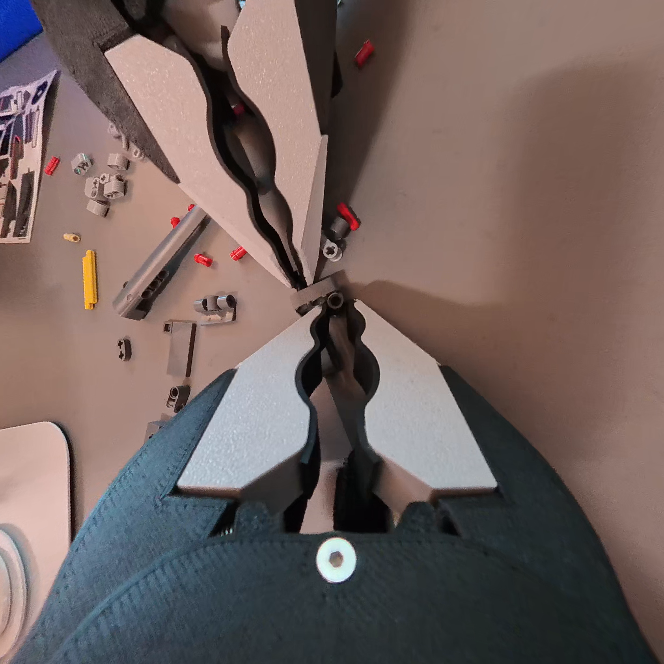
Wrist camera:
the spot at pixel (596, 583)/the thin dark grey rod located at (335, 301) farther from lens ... the thin dark grey rod located at (335, 301)
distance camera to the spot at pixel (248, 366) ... 3.8 inches
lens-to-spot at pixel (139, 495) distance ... 2.4 inches
